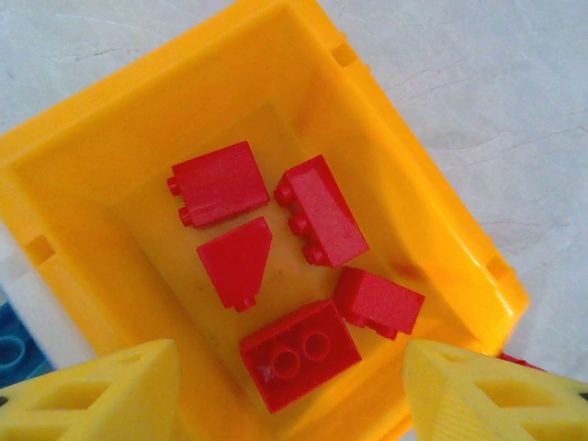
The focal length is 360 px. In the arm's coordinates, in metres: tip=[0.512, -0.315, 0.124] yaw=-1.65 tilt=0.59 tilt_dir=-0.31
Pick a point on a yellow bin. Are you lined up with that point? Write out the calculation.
Yellow bin: at (101, 175)
Spot straight below the gripper: (264, 312)
Gap right in the image ~ -0.067 m
Gap up in the image ~ 0.060 m
Image right, in the arm's axes = (cos(yaw), sin(yaw)) = (cos(-1.65), sin(-1.65)) = (-0.079, -0.997)
Image up, in the arm's axes = (-sin(yaw), cos(yaw)) = (0.997, -0.079)
Move = gap right * image right + gap up * image up = -0.067 * (-0.079, -0.997) + 0.060 * (0.997, -0.079) = (0.065, 0.062) m
Goal = tip + move = (0.512, -0.315) + (0.065, 0.062) = (0.577, -0.253) m
Distance to move = sqrt(0.065**2 + 0.062**2) = 0.090 m
Lined up (within 0.02 m)? 0.090 >= 0.02, so no
